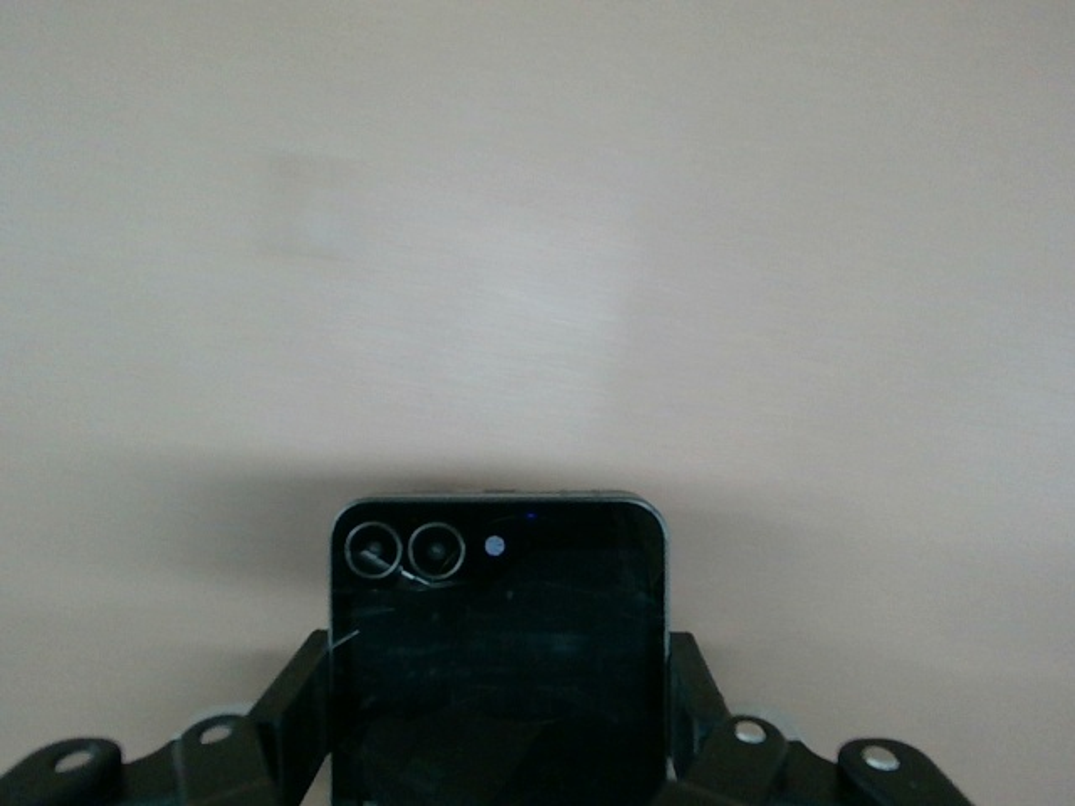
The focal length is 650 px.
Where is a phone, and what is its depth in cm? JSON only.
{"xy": [498, 625], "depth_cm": 13.2}
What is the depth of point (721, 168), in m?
0.186
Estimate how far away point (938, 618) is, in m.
0.193
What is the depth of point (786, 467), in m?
0.189
